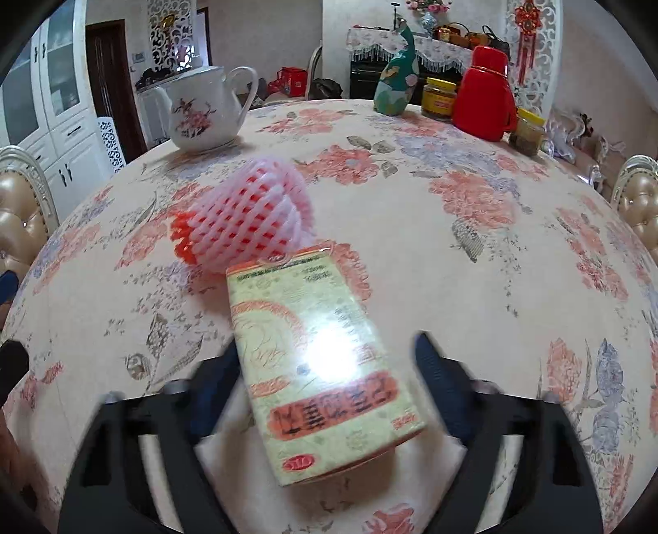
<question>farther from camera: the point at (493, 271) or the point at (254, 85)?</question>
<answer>The point at (254, 85)</answer>
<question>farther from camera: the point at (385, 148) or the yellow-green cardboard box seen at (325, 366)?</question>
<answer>The point at (385, 148)</answer>
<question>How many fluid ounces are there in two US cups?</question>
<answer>There are 16 US fluid ounces in two US cups.</answer>
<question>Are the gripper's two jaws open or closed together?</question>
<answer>The jaws are open, with a gap between them.</answer>
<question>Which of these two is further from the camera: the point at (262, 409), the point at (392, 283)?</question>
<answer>The point at (392, 283)</answer>
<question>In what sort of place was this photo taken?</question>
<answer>A home dining area</answer>
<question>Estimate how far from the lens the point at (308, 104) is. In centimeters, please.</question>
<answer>56 centimetres</answer>
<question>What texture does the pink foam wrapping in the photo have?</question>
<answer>It has a stretchy, net-like mesh texture.</answer>
